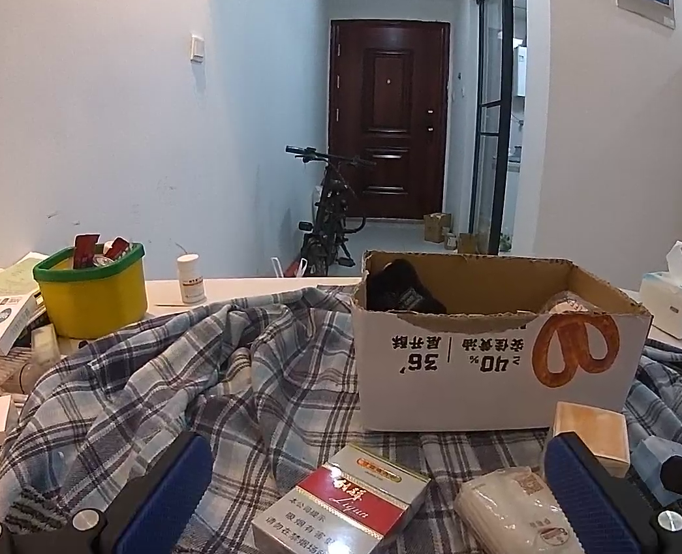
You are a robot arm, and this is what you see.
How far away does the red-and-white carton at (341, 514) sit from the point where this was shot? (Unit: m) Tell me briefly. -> Roughly 0.173 m from the viewpoint.
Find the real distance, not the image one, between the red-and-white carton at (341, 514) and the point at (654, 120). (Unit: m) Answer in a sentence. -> It comes to 1.854 m.
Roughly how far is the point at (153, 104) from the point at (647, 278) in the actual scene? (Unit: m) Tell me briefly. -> Straight line: 1.201 m.
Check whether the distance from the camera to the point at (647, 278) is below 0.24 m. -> nope
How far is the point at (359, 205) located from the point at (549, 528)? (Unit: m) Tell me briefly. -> Looks like 4.153 m.
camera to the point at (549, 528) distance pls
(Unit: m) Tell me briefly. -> Depth: 0.152 m.
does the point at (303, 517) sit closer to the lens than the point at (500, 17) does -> yep
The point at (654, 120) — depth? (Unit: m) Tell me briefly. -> Close to 1.217 m.
